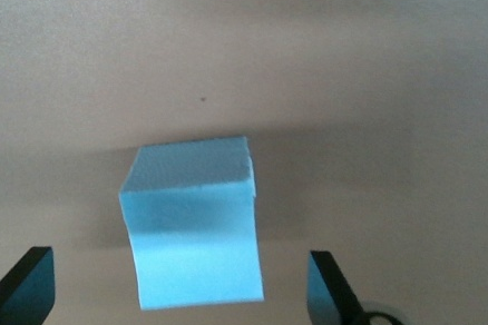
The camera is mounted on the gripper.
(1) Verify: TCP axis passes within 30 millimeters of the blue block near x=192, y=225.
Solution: yep
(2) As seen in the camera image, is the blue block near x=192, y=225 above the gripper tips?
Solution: yep
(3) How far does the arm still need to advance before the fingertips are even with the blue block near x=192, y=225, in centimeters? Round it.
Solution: 2 centimeters
